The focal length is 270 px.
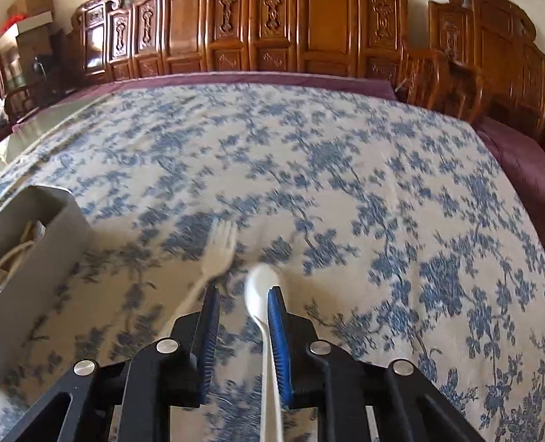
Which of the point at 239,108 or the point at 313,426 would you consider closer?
the point at 313,426

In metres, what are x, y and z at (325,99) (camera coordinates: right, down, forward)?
(0.111, -0.245, 0.506)

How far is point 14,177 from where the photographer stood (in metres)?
0.356

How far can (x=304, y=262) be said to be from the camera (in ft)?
0.730

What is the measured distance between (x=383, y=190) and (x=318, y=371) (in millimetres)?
260

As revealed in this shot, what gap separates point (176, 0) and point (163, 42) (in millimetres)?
253

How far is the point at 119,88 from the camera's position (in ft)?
3.738

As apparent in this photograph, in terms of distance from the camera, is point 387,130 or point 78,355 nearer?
point 78,355

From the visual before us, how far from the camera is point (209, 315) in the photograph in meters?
0.096

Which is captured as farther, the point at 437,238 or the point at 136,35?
the point at 136,35

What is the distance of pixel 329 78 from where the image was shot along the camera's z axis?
1.009m

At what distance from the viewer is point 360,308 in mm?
191

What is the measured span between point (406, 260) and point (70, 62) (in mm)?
2228

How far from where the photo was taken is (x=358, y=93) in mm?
865

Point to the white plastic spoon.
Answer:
(267, 341)

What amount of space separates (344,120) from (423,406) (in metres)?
0.444

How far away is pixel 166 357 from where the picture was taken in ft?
0.223

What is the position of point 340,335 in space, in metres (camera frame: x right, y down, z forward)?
(0.049, 0.079, 0.176)
